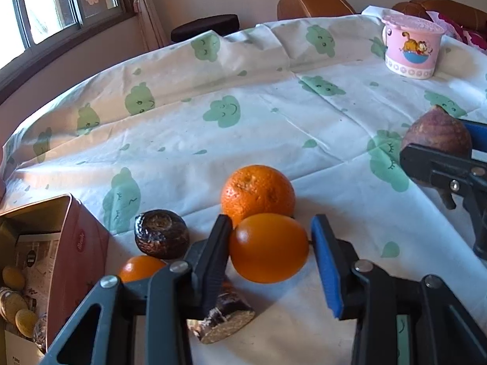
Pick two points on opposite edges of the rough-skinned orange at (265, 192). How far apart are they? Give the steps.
Real span ≈ 4.6 cm
Edge pixels: (219, 201), (292, 187)
Span in the image = √((292 - 219)² + (201 - 187)²) = 74 px
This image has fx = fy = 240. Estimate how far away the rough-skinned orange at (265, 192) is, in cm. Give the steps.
Distance from the camera = focal length · real span / span in the image = 240 · 4.6 / 74 = 14.9 cm
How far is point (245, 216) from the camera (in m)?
0.134
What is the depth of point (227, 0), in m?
1.928
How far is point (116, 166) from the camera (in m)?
0.211
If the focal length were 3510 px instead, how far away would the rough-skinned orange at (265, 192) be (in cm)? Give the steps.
Distance from the camera = focal length · real span / span in the image = 3510 · 4.6 / 74 = 218.2 cm
